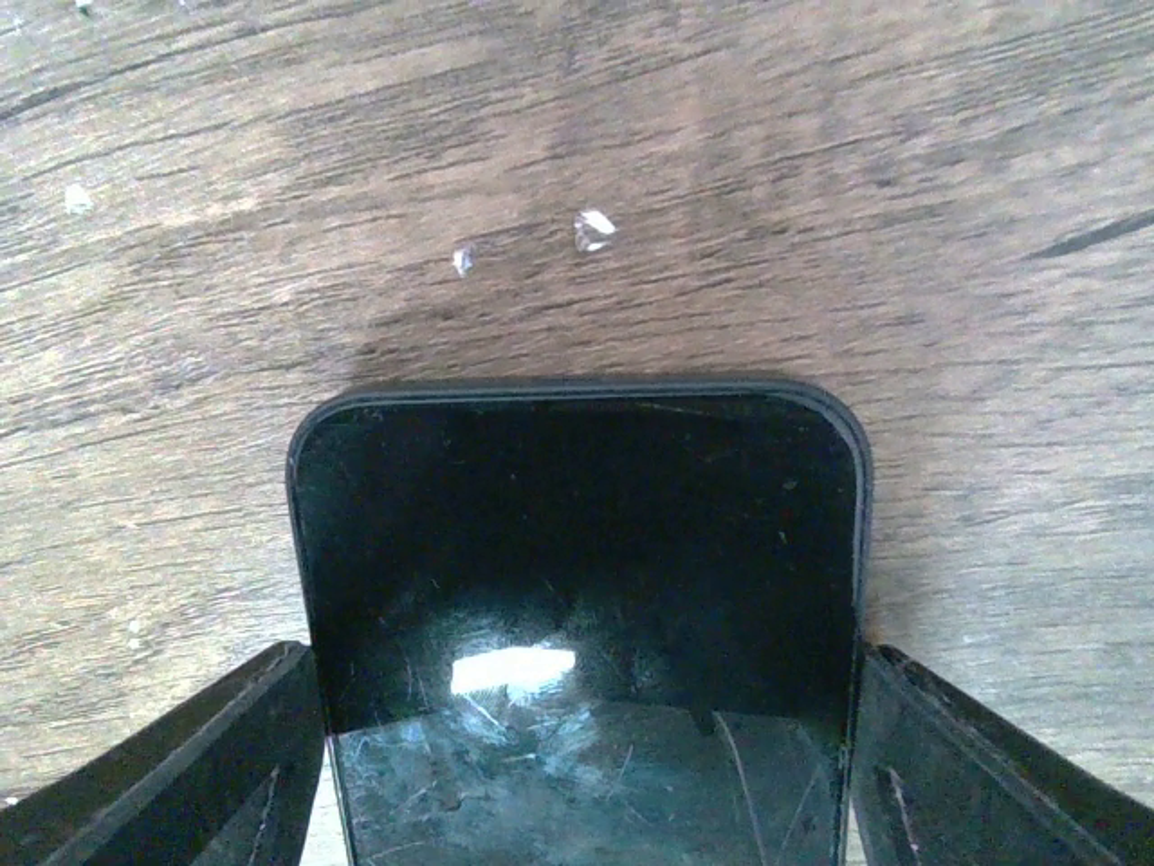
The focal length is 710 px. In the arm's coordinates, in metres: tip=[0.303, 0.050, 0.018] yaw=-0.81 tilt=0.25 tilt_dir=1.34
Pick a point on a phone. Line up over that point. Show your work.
Phone: pixel (583, 594)
Spot straight below the gripper: (585, 687)
Error right in the picture ≈ 0.000 m
Error up in the picture ≈ 0.016 m
Picture right, in the arm's axes = (cos(yaw), sin(yaw)) = (cos(-0.81), sin(-0.81)) = (0.689, -0.724)
Picture up, in the arm's axes = (-sin(yaw), cos(yaw)) = (0.724, 0.689)
Move = error right * picture right + error up * picture up = 0.000 * (0.689, -0.724) + 0.016 * (0.724, 0.689) = (0.012, 0.011) m
New position = tip + move = (0.303, 0.050) + (0.012, 0.011) = (0.315, 0.061) m
Length of the move = sqrt(0.012^2 + 0.011^2) = 0.016 m
Lined up already (within 0.02 m)? 0.016 < 0.02, so yes
